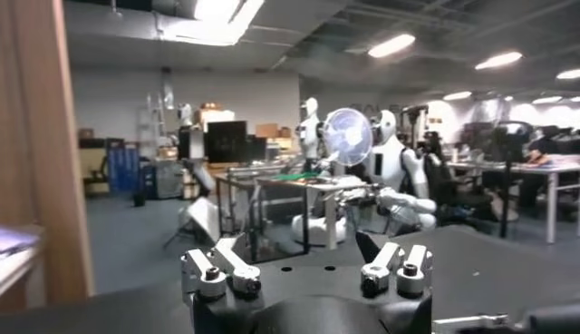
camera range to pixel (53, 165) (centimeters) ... 94.1
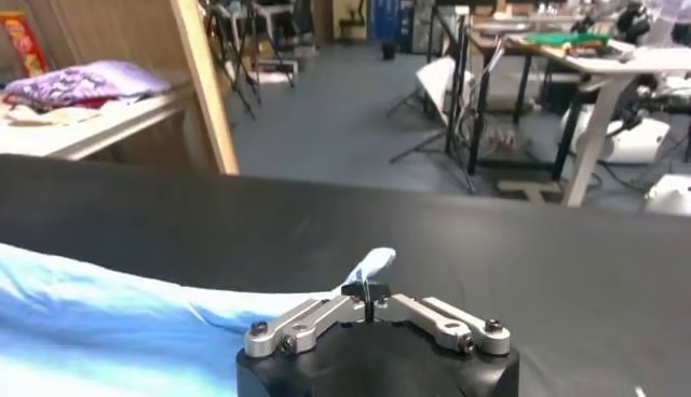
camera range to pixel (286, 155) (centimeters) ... 259.7
